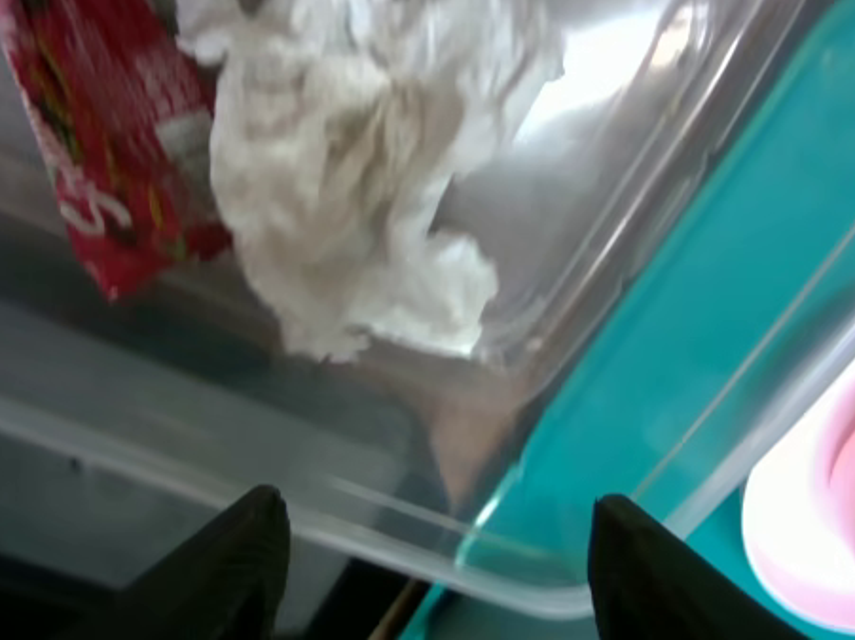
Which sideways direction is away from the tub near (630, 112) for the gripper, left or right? Left.
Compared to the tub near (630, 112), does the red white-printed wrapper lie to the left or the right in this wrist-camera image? Left.
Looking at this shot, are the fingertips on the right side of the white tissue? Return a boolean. True
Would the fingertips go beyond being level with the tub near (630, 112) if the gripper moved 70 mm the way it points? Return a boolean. False
